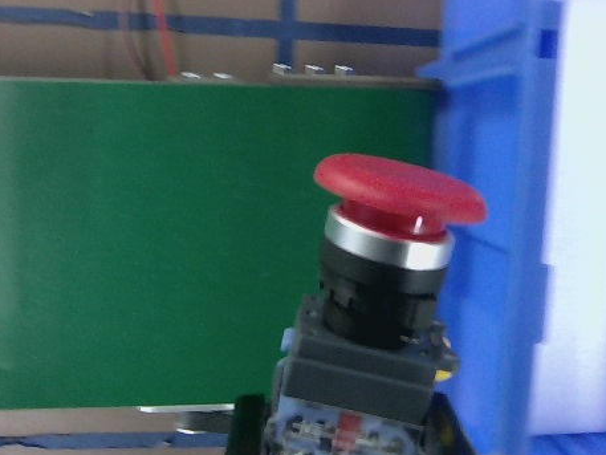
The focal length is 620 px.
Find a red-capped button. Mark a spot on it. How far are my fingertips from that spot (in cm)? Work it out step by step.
Where the fingertips would meet: pixel (339, 430), depth: about 16.0 cm
Red-capped button: pixel (402, 200), depth: about 13.9 cm
Ahead = object depth - fingertip depth = 13.9 - 16.0 = -2.1 cm
Right of the fingertips: about 1.3 cm
Down from the fingertips: about -5.9 cm
Distance = sqrt(ahead^2 + right^2 + down^2) = sqrt((-2.1)^2 + 1.3^2 + (-5.9)^2) = 6.4 cm
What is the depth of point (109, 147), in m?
0.275
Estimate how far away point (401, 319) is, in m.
0.144
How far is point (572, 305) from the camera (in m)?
0.346
